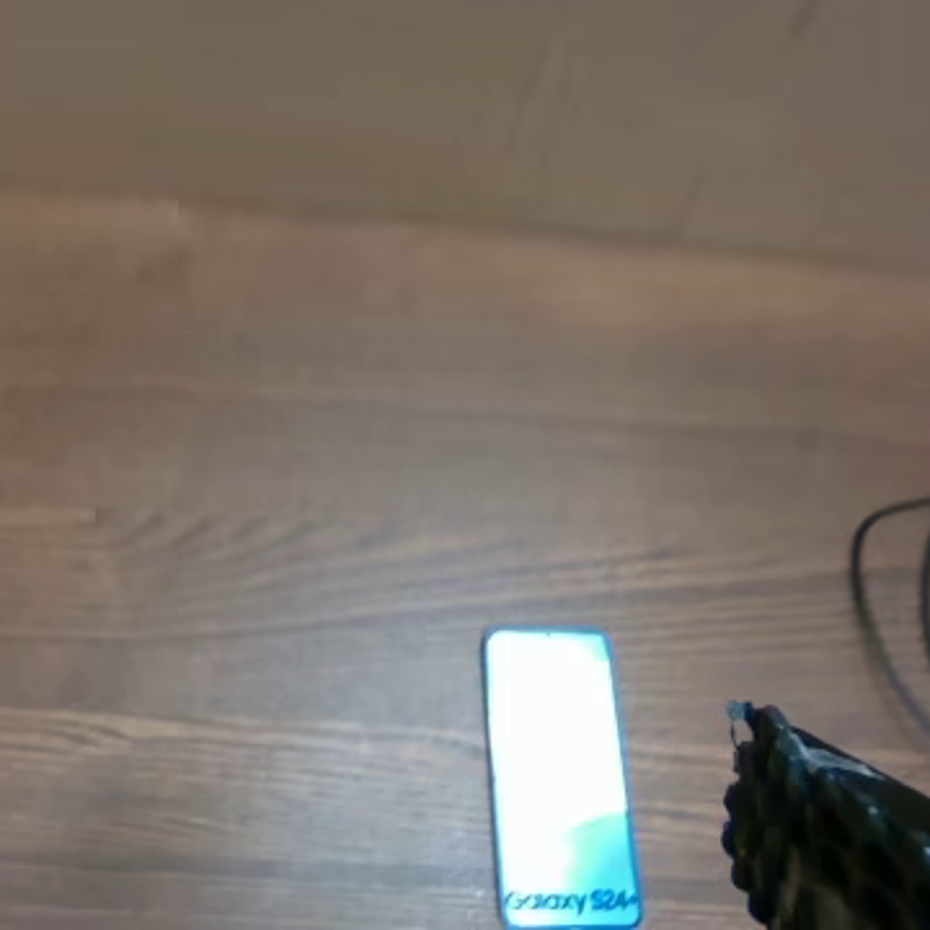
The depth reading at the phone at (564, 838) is 45.6 cm.
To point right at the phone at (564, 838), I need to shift 11.9 cm right and 31.1 cm down.
